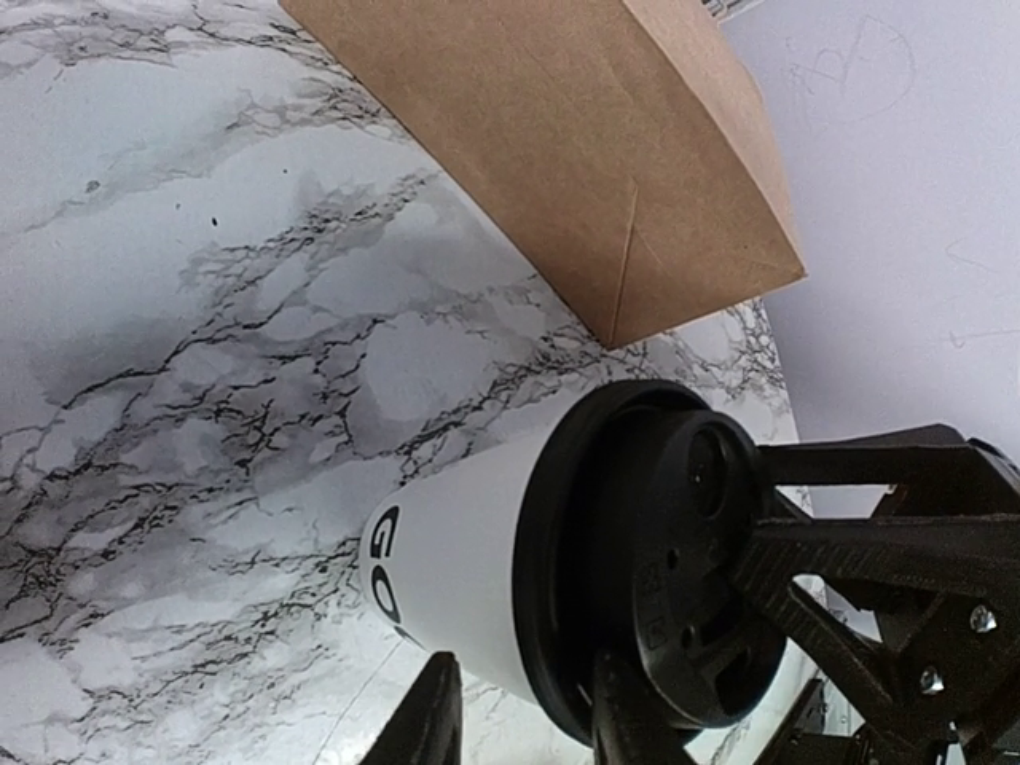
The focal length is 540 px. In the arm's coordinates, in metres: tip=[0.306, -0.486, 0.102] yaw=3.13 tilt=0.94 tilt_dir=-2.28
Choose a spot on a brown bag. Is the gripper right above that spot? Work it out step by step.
Brown bag: pixel (600, 123)
Where the gripper would land: (524, 673)
Offset right in the picture ≈ 0.070 m
Offset up in the picture ≈ 0.185 m
Picture right, in the arm's axes = (cos(yaw), sin(yaw)) = (cos(3.13), sin(3.13)) = (-1.000, 0.012)
Picture up, in the arm's axes = (-sin(yaw), cos(yaw)) = (-0.012, -1.000)
Move = offset right × picture right + offset up × picture up = 0.070 × (-1.000, 0.012) + 0.185 × (-0.012, -1.000) = (-0.072, -0.184) m
Target = tip + move = (0.306, -0.486) + (-0.072, -0.184) = (0.234, -0.670) m
Length of the move = √((-0.072)² + (-0.184)²) = 0.198 m
Lined up (within 0.02 m)? 0.198 ≥ 0.02, so no
